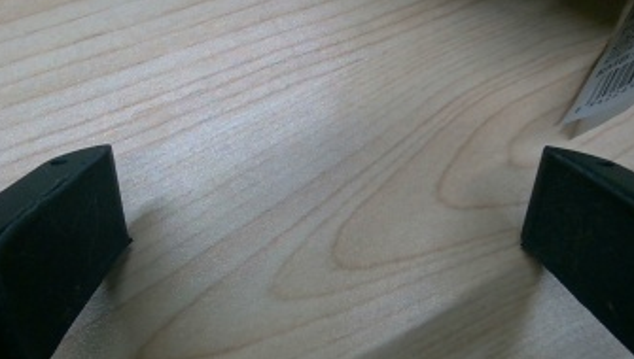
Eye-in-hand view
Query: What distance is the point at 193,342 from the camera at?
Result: 8.7 centimeters
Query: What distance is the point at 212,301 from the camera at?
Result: 9.0 centimeters
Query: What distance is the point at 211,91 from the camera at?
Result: 11.0 centimeters
